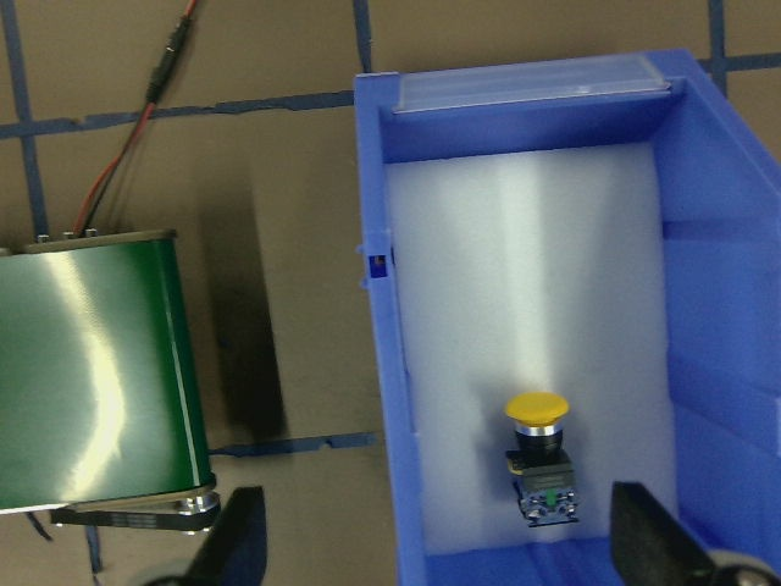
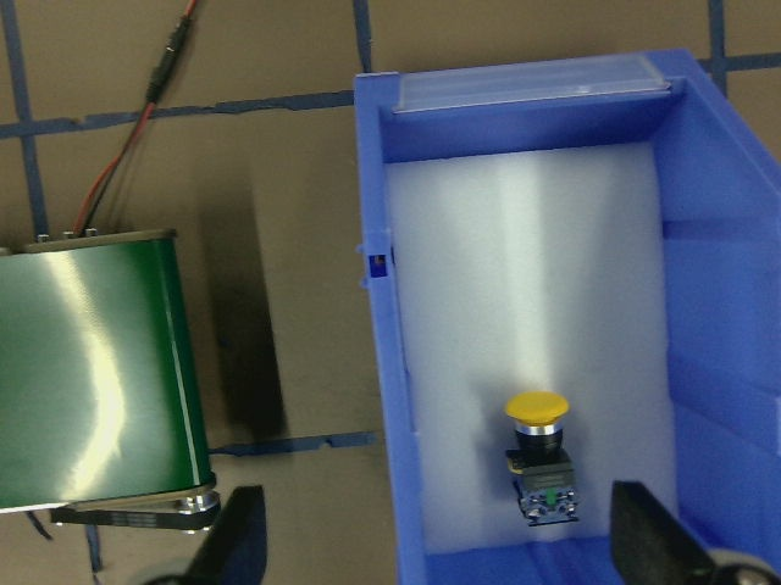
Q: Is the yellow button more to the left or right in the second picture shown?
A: Right
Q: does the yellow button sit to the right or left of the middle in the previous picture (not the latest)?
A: Right
